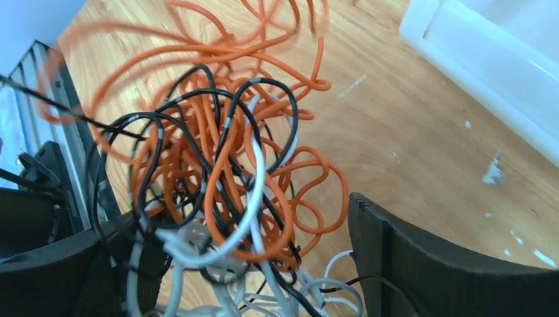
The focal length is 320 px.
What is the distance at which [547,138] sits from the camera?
126 millimetres

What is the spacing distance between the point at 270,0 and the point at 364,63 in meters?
0.107

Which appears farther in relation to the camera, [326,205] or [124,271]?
[326,205]

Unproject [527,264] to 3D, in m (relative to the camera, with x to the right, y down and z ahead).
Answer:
(0.112, 0.048, 0.144)

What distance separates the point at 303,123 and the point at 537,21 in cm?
13.6

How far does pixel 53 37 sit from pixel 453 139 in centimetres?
55.9

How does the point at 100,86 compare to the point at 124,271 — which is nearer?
the point at 124,271

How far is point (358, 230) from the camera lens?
132 mm

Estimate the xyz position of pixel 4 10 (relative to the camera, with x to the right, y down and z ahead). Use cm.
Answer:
(-37.3, -20.1, 42.6)

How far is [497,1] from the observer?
0.174 metres

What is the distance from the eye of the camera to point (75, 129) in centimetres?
36.6

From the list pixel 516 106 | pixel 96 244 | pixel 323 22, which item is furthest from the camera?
pixel 323 22

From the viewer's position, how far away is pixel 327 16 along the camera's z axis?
23.1 centimetres

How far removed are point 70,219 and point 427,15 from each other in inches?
13.38

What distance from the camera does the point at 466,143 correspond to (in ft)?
0.552

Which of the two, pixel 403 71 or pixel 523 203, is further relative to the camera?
pixel 403 71

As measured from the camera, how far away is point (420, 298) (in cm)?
7.7

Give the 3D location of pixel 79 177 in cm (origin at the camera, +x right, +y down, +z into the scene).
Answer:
(-21.1, 2.0, 33.2)

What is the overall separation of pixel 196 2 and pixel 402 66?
0.216 metres

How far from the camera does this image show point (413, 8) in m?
0.157

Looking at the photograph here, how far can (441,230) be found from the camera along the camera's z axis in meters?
0.163

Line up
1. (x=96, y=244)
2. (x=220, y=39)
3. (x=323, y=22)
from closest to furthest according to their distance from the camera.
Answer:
1. (x=96, y=244)
2. (x=323, y=22)
3. (x=220, y=39)

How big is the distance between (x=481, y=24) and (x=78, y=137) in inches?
15.21
